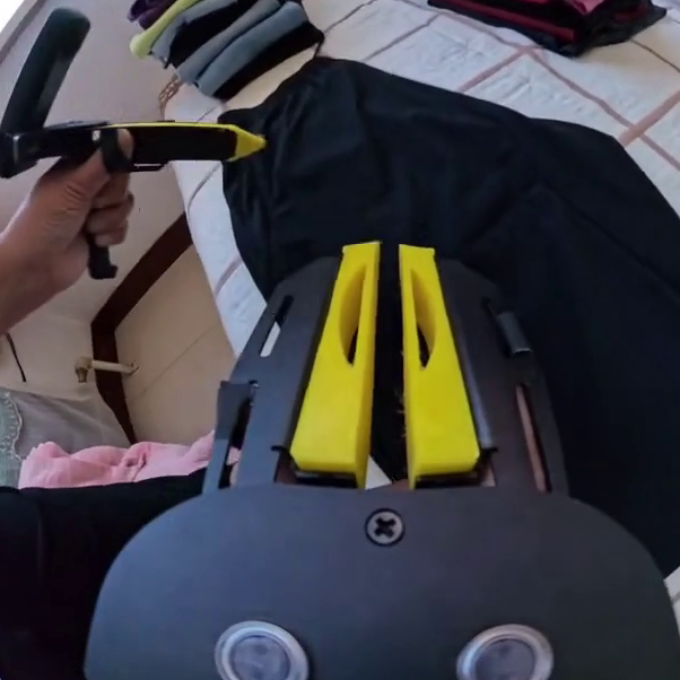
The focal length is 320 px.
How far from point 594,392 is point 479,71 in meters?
0.424

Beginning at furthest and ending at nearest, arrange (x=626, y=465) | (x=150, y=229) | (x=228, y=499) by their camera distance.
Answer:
1. (x=150, y=229)
2. (x=626, y=465)
3. (x=228, y=499)

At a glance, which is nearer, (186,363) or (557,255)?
(557,255)

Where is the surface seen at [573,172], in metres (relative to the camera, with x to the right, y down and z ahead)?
(0.224, -0.159, 0.222)

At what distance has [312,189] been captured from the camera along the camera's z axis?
33.3 centimetres

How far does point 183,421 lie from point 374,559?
1524 mm

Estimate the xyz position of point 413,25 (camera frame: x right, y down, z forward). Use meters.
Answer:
(0.104, -0.537, 0.360)

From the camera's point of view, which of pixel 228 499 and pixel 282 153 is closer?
pixel 228 499

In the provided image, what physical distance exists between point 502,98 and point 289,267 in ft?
1.098

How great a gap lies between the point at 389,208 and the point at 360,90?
199mm

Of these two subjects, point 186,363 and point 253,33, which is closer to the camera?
point 253,33

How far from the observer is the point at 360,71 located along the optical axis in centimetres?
34.2

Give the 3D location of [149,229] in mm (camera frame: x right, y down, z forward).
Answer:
(-895, -465, 1278)

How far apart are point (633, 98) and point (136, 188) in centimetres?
152.4

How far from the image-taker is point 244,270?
1.276ft

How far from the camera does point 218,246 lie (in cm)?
42.9

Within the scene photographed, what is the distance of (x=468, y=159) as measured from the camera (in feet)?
0.883

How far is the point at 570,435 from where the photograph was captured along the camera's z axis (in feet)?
0.674

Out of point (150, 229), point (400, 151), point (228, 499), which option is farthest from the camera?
point (150, 229)

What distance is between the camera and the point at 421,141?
0.292 metres

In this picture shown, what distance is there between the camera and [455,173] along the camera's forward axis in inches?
10.77

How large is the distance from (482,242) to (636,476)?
0.251m

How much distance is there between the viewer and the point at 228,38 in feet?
1.315
